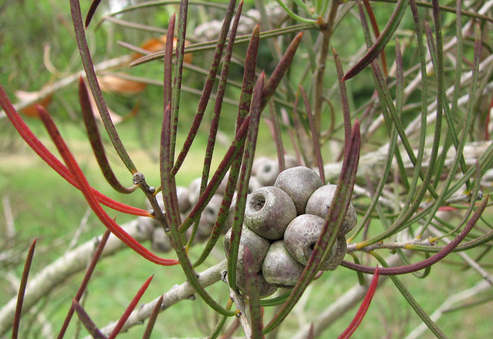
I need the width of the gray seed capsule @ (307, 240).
0.012 m
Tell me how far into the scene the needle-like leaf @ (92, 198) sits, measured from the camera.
0.089 m
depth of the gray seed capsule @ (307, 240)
0.098 m
